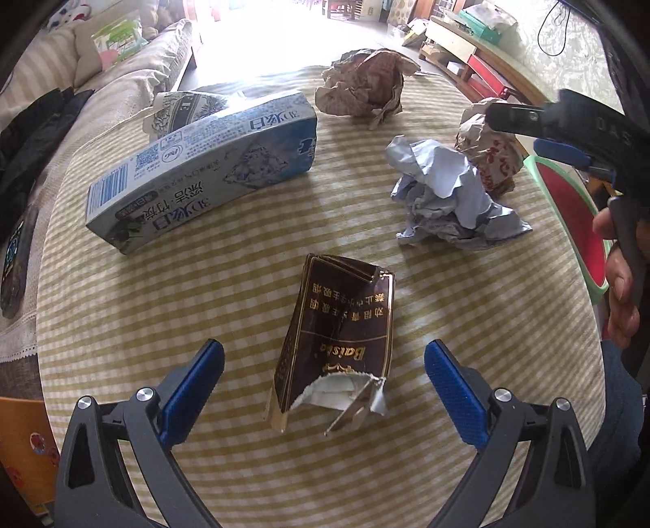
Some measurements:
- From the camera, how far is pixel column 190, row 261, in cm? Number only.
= 13.4
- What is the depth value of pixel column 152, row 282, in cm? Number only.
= 12.7
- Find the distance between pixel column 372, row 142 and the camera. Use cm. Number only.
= 17.8
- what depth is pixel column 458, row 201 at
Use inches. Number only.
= 4.5
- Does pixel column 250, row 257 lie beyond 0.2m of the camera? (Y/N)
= N
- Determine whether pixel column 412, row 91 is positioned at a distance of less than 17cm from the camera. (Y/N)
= N
